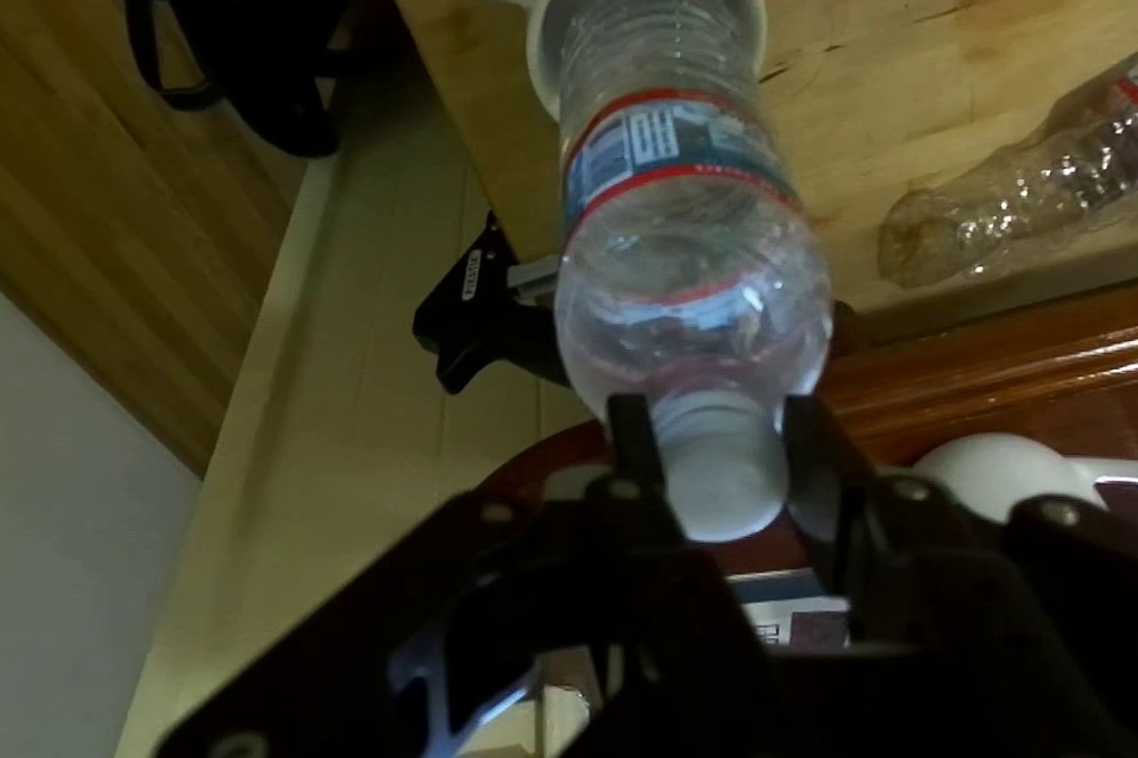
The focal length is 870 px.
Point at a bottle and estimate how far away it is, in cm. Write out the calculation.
Location: (692, 307)
Edge pixels: (564, 252), (822, 258)
Apparent span = sqrt((822 - 564)^2 + (258 - 252)^2) = 258 px
Real span ≈ 5.6 cm
Depth = focal length * real span / apparent span = 870 * 5.6 / 258 = 18.9 cm
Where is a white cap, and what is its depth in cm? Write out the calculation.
Location: (714, 428)
Edge pixels: (709, 391), (738, 537)
Apparent span = sqrt((738 - 709)^2 + (537 - 391)^2) = 149 px
Real span ≈ 2.8 cm
Depth = focal length * real span / apparent span = 870 * 2.8 / 149 = 16.3 cm
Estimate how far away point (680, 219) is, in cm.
18.6
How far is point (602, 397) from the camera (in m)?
0.186
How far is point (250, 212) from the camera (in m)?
1.491
